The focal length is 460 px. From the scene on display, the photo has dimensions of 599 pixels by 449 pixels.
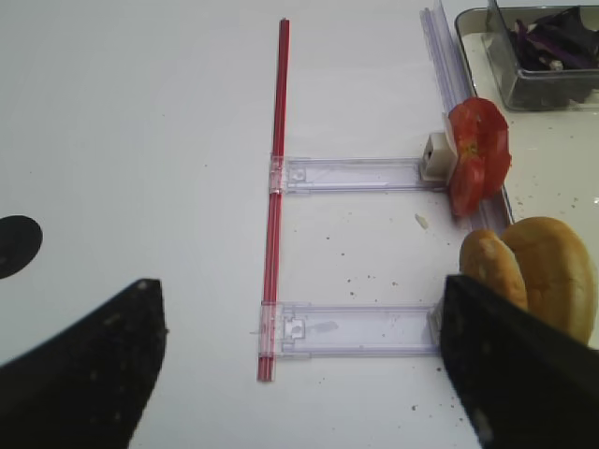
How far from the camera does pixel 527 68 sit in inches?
16.69

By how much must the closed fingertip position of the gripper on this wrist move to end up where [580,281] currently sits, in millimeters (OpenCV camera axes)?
(145, 13, 119)

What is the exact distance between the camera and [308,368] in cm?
31.8

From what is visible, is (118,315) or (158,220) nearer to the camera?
(118,315)

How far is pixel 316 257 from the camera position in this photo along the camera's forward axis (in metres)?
0.36

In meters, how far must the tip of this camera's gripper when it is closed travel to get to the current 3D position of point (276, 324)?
0.22

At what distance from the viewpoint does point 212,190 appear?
0.40 meters

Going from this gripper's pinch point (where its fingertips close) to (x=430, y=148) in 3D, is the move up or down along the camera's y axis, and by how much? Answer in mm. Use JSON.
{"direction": "up", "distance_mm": 73}

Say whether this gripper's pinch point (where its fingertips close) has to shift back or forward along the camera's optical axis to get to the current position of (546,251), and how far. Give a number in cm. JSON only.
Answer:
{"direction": "forward", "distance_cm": 14.3}

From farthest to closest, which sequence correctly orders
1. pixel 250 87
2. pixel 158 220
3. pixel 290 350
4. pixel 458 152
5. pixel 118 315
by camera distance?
pixel 250 87
pixel 158 220
pixel 458 152
pixel 290 350
pixel 118 315

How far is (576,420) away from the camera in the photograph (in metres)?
0.07

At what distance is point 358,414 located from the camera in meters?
0.30

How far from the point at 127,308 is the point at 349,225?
290 mm

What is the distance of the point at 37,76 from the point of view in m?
0.50

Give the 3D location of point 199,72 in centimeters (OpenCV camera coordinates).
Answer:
(-10.7, -13.9, 48.9)

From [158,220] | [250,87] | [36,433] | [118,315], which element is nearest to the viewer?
[36,433]

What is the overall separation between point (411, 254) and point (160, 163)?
238 mm

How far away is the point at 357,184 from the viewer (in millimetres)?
401

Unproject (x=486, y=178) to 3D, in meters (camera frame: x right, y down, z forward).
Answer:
(0.136, -0.018, 0.338)

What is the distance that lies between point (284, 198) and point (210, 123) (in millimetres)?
117

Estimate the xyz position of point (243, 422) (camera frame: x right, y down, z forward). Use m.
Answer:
(-0.037, 0.143, 0.301)

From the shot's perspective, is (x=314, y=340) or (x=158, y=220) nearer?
(x=314, y=340)

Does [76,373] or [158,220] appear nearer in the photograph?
[76,373]

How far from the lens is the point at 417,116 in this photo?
17.38 inches

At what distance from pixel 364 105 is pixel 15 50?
39.9 centimetres

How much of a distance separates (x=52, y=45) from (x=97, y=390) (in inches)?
21.41

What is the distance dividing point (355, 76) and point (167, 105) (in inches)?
7.65
